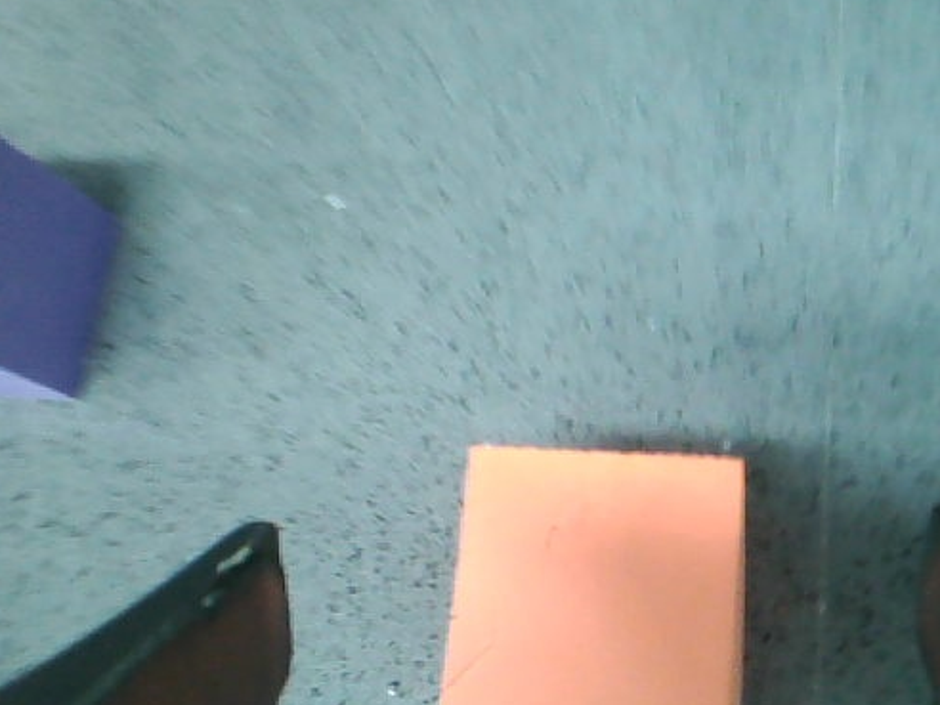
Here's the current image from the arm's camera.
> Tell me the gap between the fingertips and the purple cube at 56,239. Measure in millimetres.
230
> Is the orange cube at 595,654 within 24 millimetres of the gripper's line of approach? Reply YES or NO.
NO
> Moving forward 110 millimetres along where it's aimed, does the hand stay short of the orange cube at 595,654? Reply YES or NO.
NO
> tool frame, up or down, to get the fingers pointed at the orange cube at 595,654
down
